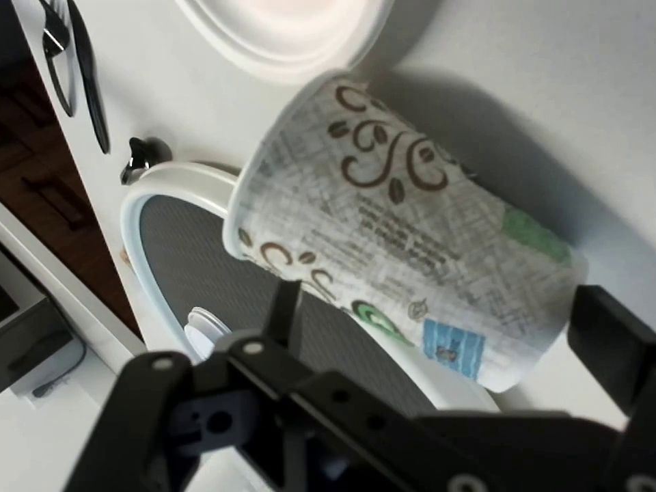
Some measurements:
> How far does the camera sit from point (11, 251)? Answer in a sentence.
Point (11, 251) sits about 161.9 cm away.
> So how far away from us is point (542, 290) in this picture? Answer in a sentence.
The depth is 15.4 cm.
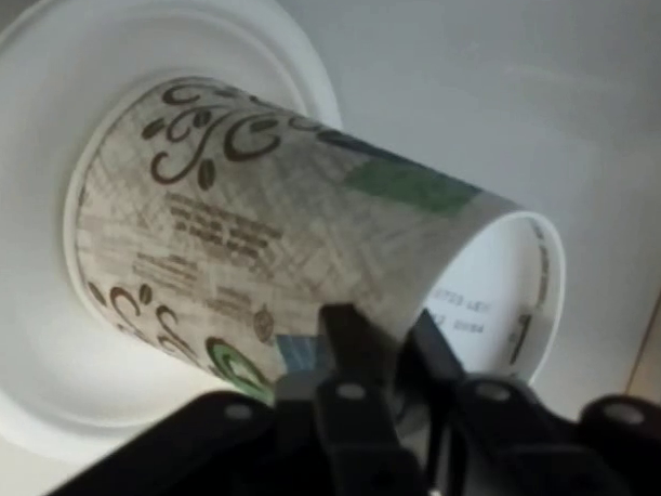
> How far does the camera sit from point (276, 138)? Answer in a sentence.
Point (276, 138) sits about 19.2 cm away.
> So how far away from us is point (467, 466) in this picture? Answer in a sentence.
The depth is 12.3 cm.
